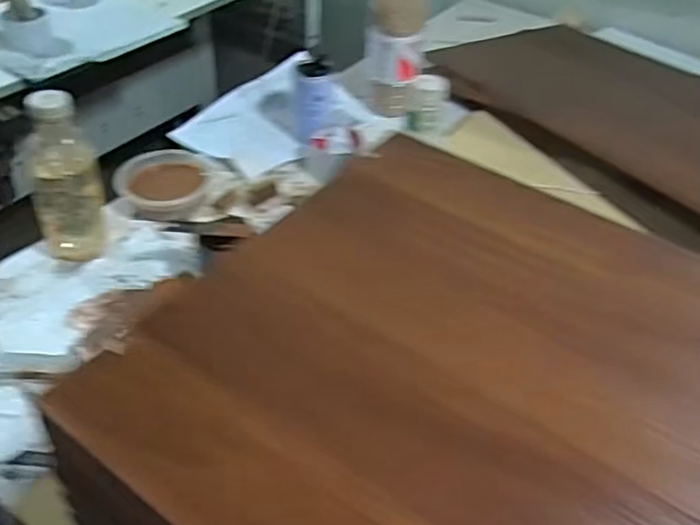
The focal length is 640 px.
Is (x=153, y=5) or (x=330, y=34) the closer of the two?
(x=153, y=5)

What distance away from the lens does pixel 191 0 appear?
1.43 meters

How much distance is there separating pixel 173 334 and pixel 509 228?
244 millimetres

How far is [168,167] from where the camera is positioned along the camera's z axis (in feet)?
2.92

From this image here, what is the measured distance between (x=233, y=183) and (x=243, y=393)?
23.64 inches

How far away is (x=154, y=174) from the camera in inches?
34.72

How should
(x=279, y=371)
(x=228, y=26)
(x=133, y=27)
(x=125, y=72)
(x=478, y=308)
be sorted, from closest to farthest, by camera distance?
1. (x=279, y=371)
2. (x=478, y=308)
3. (x=133, y=27)
4. (x=125, y=72)
5. (x=228, y=26)

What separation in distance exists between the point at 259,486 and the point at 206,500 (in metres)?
0.03

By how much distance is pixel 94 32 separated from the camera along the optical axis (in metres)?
1.21

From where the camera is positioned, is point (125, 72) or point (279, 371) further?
point (125, 72)

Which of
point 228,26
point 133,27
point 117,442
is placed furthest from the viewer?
point 228,26

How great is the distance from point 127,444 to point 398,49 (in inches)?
32.62

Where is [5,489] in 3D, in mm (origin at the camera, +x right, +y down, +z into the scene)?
(-314, 207, 586)

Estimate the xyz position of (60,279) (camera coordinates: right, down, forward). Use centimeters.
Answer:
(-34.6, 2.0, 76.2)

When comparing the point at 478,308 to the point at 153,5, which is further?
the point at 153,5

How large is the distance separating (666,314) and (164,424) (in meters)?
0.30

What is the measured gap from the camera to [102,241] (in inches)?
31.66

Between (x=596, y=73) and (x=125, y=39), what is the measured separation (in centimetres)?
93.7

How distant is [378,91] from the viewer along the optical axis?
1078 mm

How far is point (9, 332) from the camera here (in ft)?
2.25

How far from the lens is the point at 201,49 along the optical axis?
1.96 m

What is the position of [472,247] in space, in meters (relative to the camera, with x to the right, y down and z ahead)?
(0.085, -0.010, 0.444)

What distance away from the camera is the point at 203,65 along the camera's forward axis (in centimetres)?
199.7
